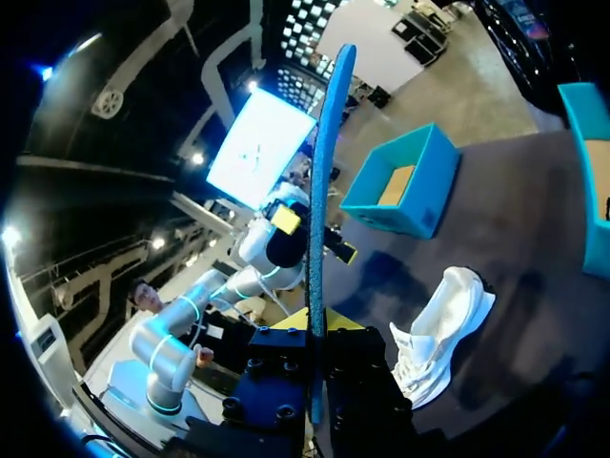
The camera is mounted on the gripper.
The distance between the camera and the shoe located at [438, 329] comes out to 29.0 centimetres.
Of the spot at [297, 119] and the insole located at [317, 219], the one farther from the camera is the spot at [297, 119].
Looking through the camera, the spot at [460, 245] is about 37.0 centimetres away.
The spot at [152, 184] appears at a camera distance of 395.9 centimetres.
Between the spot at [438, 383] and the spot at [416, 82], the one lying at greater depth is the spot at [416, 82].
